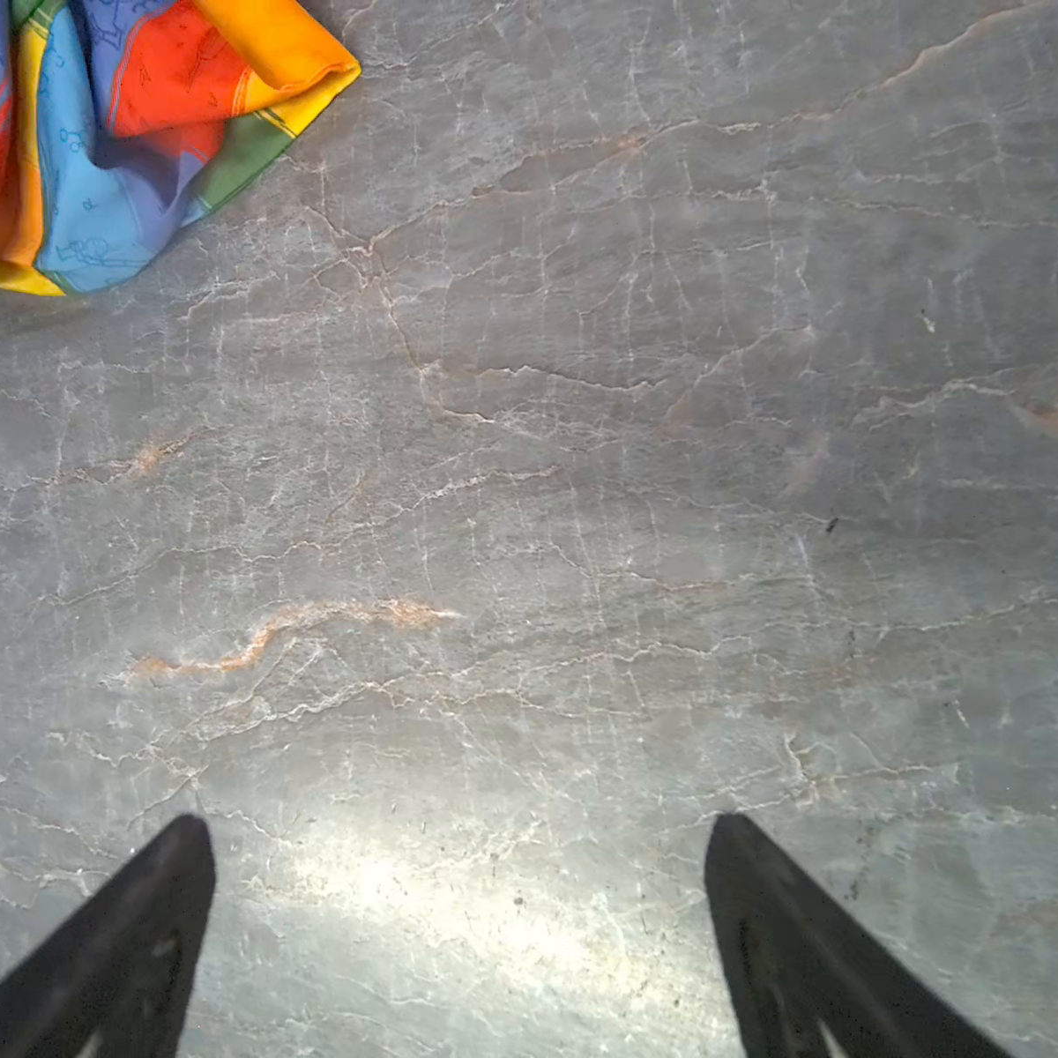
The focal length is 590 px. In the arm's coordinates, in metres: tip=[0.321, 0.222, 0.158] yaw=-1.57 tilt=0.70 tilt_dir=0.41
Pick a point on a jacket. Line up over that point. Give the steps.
Jacket: pixel (97, 137)
Spot straight below the gripper: (567, 711)
Offset right in the picture: about -0.215 m
Offset up in the picture: about 0.251 m
Picture right, in the arm's axes = (cos(yaw), sin(yaw)) = (cos(-1.57), sin(-1.57)) = (0.001, -1.000)
Picture up, in the arm's axes = (-sin(yaw), cos(yaw)) = (1.000, 0.001)
Move = offset right * picture right + offset up * picture up = -0.215 * (0.001, -1.000) + 0.251 * (1.000, 0.001) = (0.251, 0.215) m
Target = tip + move = (0.321, 0.222) + (0.251, 0.215) = (0.572, 0.437) m
Distance to move = sqrt(0.251^2 + 0.215^2) = 0.330 m
Lined up already (within 0.02 m)? 0.330 >= 0.02, so no
